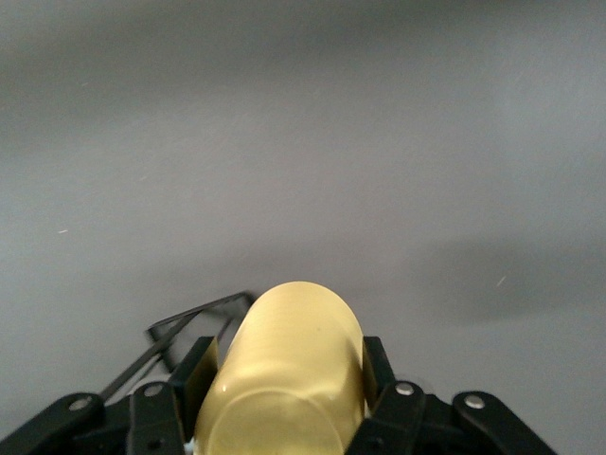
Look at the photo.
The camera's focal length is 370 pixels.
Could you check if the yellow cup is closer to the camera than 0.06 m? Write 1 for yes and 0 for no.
0
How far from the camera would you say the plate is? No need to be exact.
I can't answer that: there isn't a plate in the photo.
